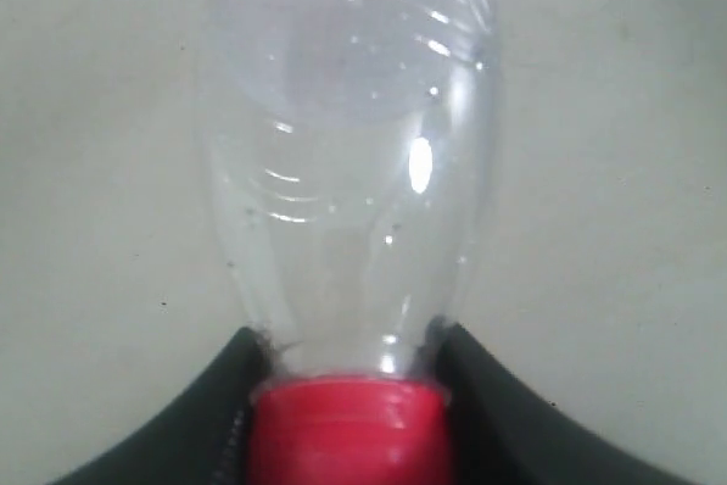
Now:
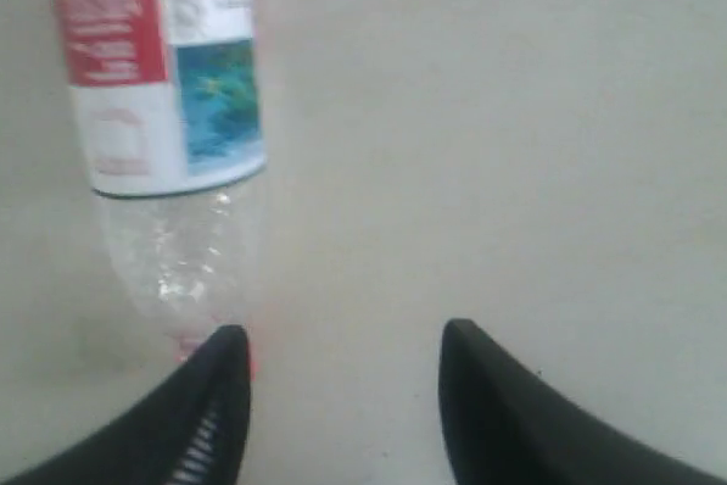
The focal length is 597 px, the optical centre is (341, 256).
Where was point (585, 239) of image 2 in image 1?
[554, 292]
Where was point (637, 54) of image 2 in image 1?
[554, 144]
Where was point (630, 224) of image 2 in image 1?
[588, 274]
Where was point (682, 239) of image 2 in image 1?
[635, 279]
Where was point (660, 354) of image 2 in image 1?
[649, 380]
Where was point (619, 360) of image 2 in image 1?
[614, 391]
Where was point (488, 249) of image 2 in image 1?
[478, 312]
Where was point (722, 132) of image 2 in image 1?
[640, 189]
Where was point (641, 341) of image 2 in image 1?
[628, 372]
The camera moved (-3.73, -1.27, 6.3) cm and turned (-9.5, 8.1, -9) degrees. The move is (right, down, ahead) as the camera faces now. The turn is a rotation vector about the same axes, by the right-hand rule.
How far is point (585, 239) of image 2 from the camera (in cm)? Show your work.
Same point in image 1: (554, 292)
Lens distortion: small
Without the rotation = (554, 292) rotated by (9.5, -8.1, 9) degrees = (463, 219)
Parallax in x = 463 − 585 = -122 px
Pixels from centre = 463 − 341 = 122 px
Depth = (focal length × move right − pixels from centre × move ahead) / parallax = (597 × (-3.73) − 122 × 6.3) / (-122) = (-2226.81 − 768.6) / (-122) = -2995.41 / (-122) = 24.6 cm
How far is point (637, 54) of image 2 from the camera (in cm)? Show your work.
Same point in image 1: (554, 144)
Lens distortion: small
Without the rotation = (554, 144) rotated by (9.5, -8.1, 9) degrees = (492, 73)
Parallax in x = 492 − 637 = -145 px
Pixels from centre = 492 − 341 = 151 px
Depth = (focal length × move right − pixels from centre × move ahead) / parallax = (597 × (-3.73) − 151 × 6.3) / (-145) = (-2226.81 − 951.3) / (-145) = -3178.11 / (-145) = 21.9 cm
